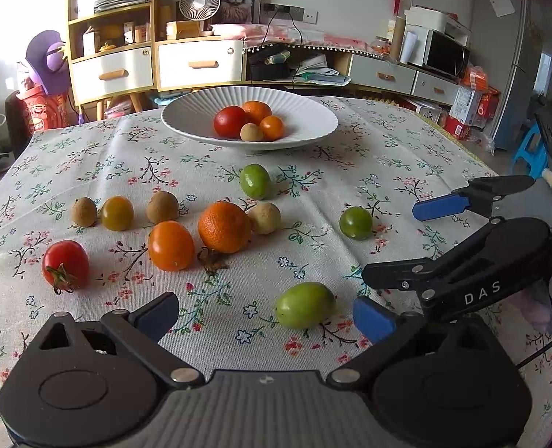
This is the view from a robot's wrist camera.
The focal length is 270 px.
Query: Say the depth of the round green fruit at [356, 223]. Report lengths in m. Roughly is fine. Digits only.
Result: 0.20
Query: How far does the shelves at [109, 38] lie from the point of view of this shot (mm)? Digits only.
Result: 817
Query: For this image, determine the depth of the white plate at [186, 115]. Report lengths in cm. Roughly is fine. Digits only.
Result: 30
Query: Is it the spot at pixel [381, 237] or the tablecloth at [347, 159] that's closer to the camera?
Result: spot at pixel [381, 237]
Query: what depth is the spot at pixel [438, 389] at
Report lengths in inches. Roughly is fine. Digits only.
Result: 2
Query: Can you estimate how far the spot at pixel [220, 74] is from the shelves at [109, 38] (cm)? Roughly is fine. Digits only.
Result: 56
